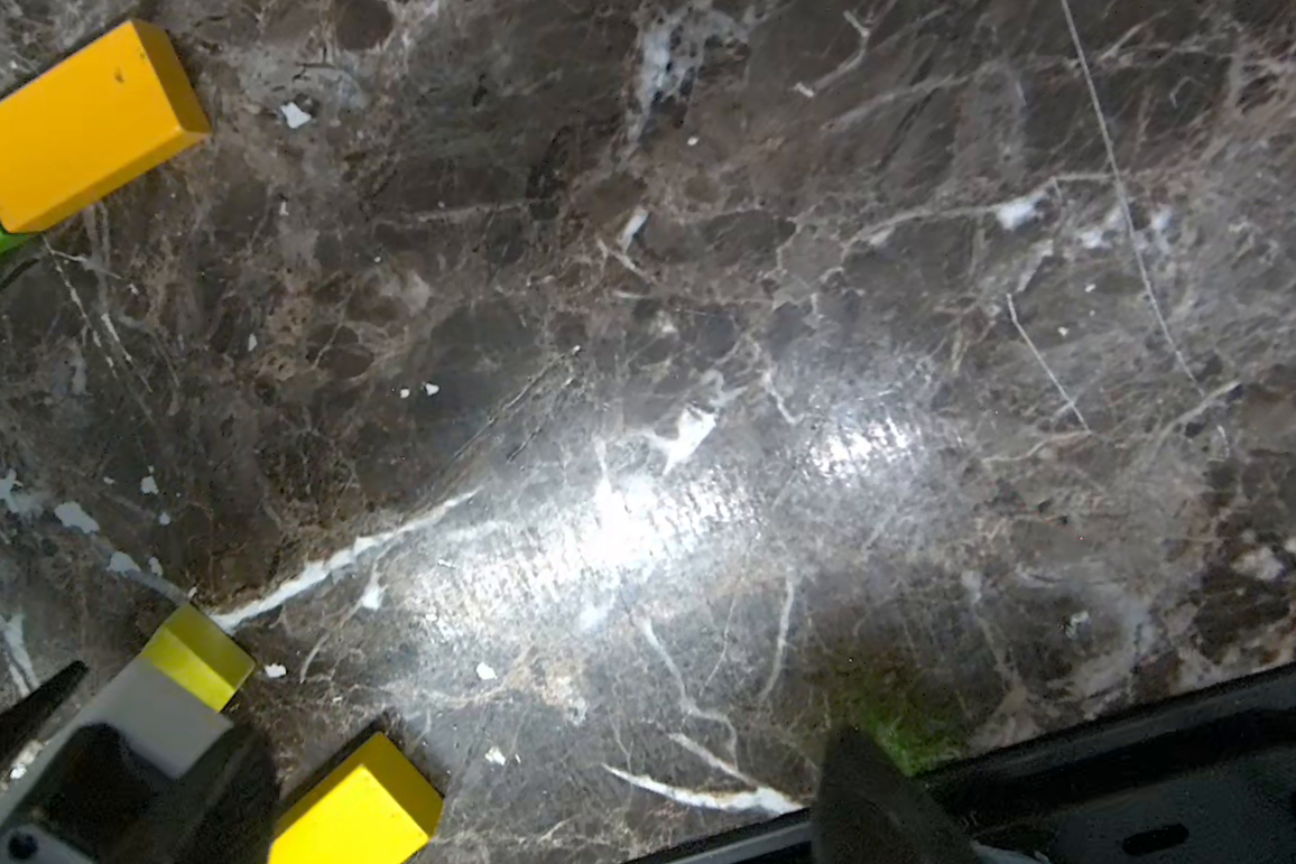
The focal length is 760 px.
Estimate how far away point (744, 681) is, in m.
0.215
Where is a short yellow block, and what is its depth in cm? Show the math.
Position in the image: (193, 650)
Endpoints: (161, 626), (239, 685)
Size in pixels = sqrt((239 - 161)^2 + (685 - 626)^2) = 98 px
True size: about 2.8 cm
Distance = focal length * true size / size in pixels = 760 * 2.8 / 98 = 21.7 cm
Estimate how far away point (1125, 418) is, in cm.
19.0
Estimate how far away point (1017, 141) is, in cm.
18.2
